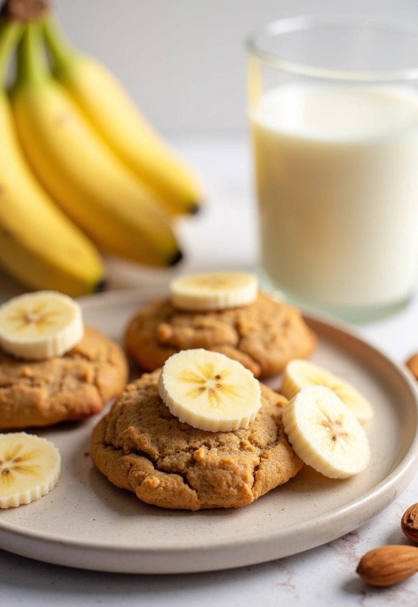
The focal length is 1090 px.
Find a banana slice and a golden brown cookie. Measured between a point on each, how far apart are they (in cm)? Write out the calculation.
Banana slice: at (209, 390), depth: about 39.9 cm
Golden brown cookie: at (190, 453), depth: about 39.1 cm
Difference in the image plane: about 2.3 cm
Depth difference = 39.9 - 39.1 = 0.8 cm
Straight-line distance = sqrt(difference in the image plane^2 + depth difference^2) = sqrt(2.3^2 + 0.8^2) = 2.4 cm
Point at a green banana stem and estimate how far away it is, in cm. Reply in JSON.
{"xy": [31, 56], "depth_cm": 56.3}
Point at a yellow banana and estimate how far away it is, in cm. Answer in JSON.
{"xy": [84, 166], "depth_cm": 57.0}
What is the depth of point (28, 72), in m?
0.568
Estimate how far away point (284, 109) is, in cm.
53.1
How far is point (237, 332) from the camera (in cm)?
46.6
